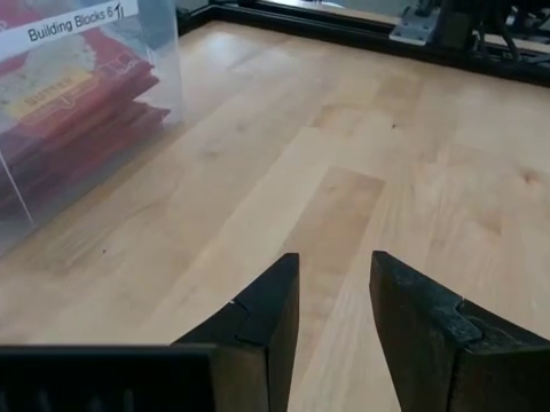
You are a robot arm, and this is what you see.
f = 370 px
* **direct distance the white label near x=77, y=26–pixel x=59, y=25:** 1.3 cm
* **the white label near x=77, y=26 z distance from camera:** 23.6 cm
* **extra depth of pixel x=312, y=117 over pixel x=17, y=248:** 13.1 cm
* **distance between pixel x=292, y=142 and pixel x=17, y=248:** 22.8 cm
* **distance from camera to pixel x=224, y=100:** 41.2 cm
